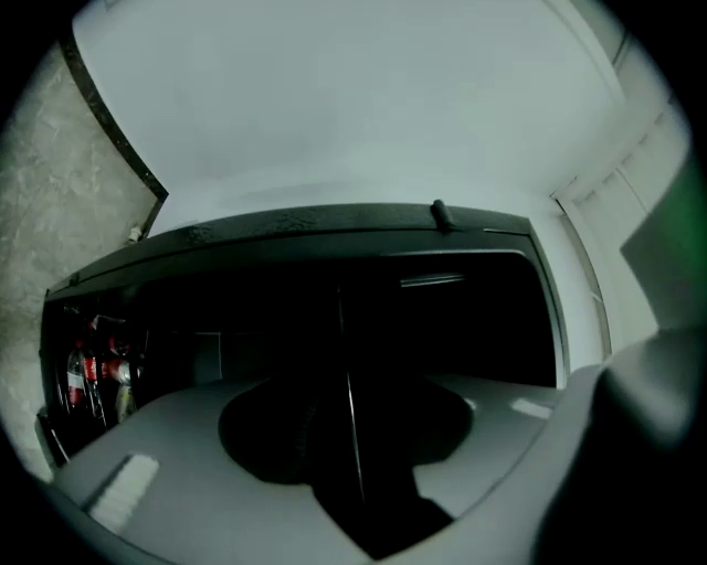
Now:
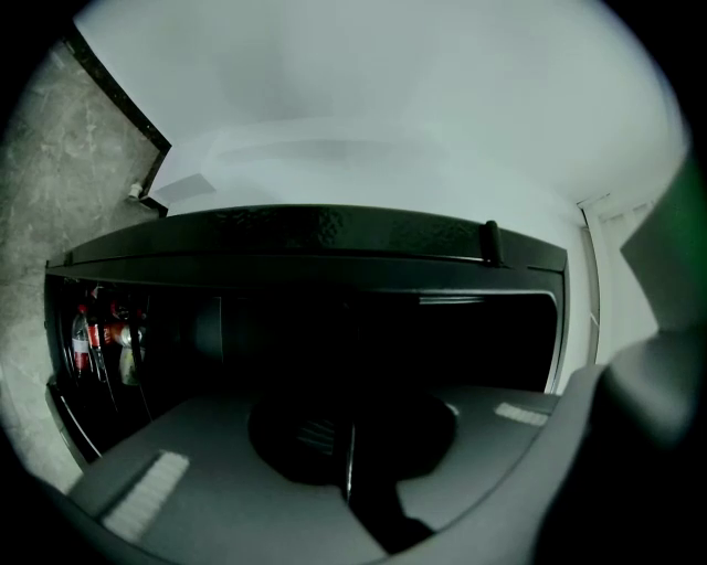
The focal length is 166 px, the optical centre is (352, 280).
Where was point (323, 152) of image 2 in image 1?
[309, 196]
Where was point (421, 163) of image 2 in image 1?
[398, 194]
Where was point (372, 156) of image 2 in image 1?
[353, 194]
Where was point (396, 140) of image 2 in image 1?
[372, 178]
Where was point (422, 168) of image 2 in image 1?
[399, 198]
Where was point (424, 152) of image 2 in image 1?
[399, 184]
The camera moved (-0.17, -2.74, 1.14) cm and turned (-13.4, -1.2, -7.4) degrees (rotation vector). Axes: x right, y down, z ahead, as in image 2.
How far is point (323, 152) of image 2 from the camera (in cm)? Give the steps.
Match in image 1: (309, 196)
Lens distortion: too large to triangulate
Depth by eye ≈ 48.2 cm
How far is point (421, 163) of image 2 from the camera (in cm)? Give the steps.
Match in image 1: (398, 194)
Lens distortion: too large to triangulate
Depth by eye ≈ 50.7 cm
